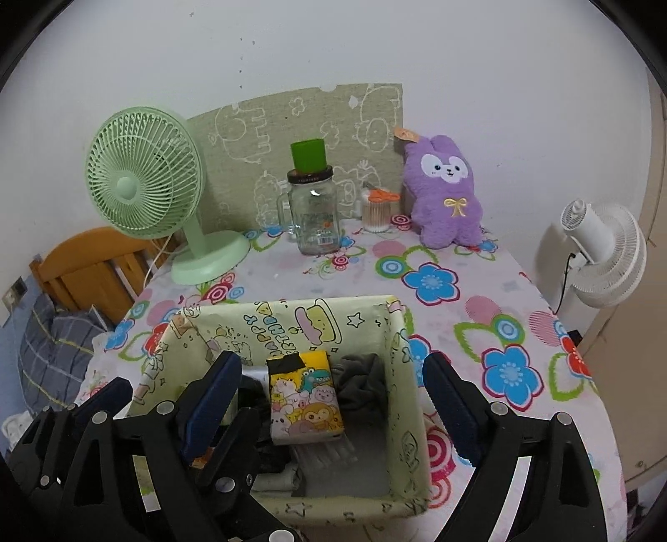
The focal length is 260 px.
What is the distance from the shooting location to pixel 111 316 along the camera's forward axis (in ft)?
2.272

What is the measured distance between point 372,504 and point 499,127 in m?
0.631

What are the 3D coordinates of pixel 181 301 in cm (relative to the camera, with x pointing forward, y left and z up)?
(37.4, 24.9, -2.6)

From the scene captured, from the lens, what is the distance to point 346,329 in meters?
0.202

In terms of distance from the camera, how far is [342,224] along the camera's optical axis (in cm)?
50.8

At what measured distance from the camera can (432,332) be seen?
0.275m

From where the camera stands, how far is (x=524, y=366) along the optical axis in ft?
0.701

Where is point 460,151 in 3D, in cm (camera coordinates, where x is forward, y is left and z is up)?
(43.2, -26.9, 27.8)

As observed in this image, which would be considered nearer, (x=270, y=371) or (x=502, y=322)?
(x=270, y=371)

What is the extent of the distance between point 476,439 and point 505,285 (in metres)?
0.335

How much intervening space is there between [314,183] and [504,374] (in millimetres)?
346

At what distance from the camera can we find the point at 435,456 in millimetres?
169

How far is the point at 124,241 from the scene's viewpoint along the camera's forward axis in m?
0.507

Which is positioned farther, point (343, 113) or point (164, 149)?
point (343, 113)

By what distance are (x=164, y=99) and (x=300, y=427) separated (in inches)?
23.92

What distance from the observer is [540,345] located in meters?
0.228

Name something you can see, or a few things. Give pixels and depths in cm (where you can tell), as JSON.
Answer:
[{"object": "cotton-swab tub", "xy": [375, 213], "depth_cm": 44.5}, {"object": "white fan", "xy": [600, 250]}, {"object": "grey cloth", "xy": [363, 380], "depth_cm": 17.5}, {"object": "purple plush rabbit", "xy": [446, 192], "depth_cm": 37.2}, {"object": "green desk fan", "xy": [146, 184], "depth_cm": 25.3}, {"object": "yellow cartoon tissue pack", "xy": [304, 396], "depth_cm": 17.2}]

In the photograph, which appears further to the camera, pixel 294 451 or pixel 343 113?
pixel 343 113
